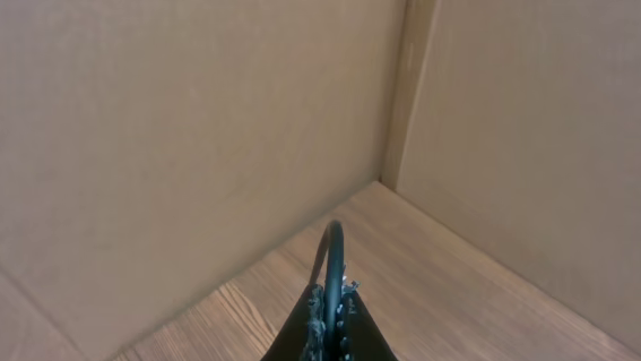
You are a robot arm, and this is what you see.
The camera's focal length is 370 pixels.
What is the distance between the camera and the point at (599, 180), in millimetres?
472 mm

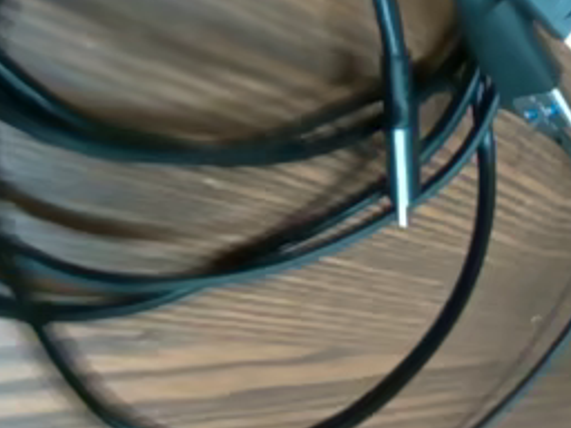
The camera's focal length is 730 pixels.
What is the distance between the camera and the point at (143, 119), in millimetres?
157 mm

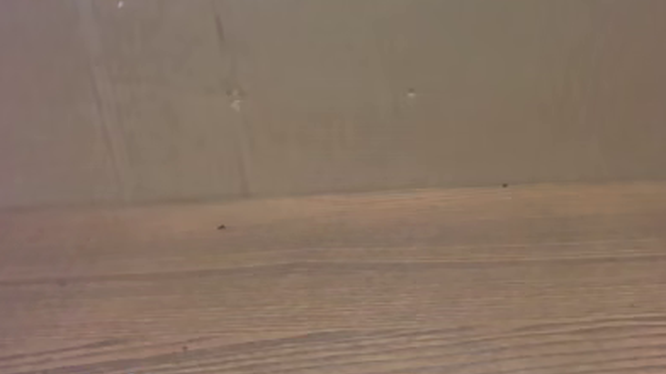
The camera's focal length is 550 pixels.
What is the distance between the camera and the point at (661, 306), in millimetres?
381 mm

